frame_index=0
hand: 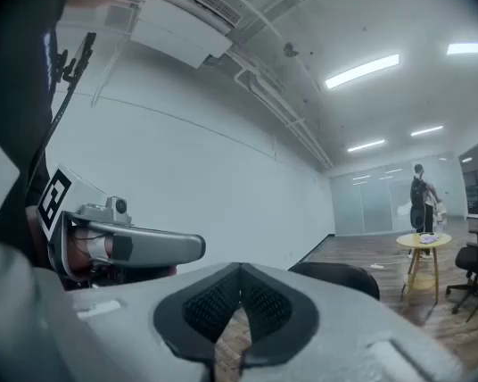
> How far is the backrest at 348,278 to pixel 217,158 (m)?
1.44
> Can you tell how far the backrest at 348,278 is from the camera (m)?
0.35
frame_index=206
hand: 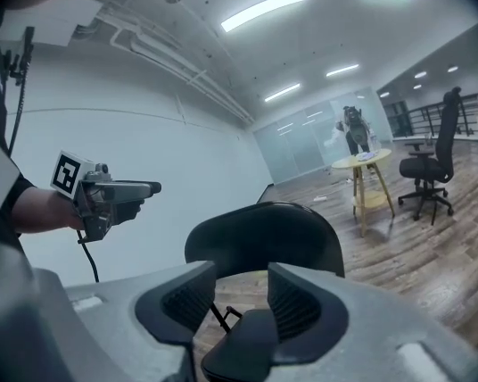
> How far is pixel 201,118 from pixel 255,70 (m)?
2.45
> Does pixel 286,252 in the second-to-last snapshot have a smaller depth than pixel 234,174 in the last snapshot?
Yes.
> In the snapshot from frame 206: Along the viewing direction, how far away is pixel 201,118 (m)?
2.37
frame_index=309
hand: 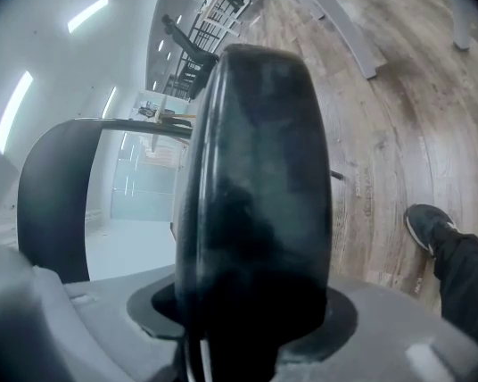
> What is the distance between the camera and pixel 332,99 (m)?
0.48
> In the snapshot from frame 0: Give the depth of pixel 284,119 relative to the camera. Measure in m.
2.07
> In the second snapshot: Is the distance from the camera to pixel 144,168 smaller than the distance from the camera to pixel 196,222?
Yes.
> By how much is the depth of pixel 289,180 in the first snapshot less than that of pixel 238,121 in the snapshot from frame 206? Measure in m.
1.87
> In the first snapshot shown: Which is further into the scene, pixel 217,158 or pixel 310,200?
pixel 310,200
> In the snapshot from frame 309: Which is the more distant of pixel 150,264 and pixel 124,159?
pixel 124,159
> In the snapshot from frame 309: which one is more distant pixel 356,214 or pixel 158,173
pixel 158,173
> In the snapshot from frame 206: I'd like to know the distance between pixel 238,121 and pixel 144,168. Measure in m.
4.09
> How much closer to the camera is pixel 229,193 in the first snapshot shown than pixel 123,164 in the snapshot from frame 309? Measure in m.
2.34
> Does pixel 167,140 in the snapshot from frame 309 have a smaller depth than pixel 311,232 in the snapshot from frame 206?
No.
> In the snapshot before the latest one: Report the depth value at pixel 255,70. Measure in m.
3.07
